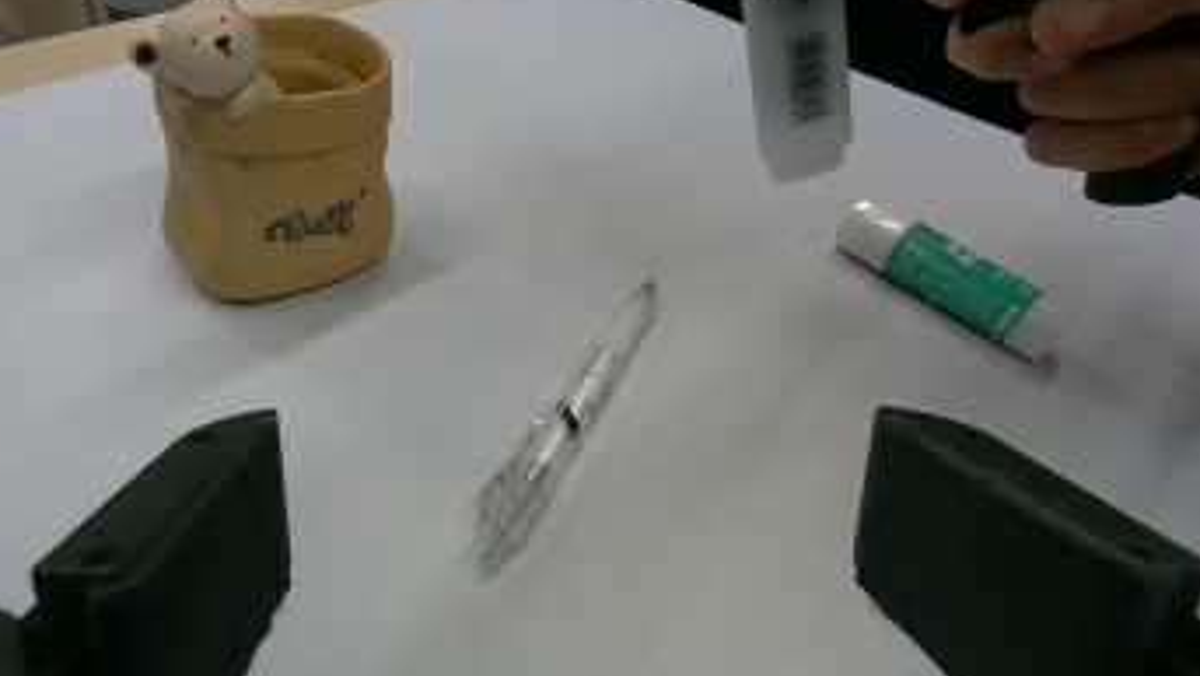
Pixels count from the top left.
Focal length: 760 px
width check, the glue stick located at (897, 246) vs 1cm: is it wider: yes
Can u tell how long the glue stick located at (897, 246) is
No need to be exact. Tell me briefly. Maybe 9cm.
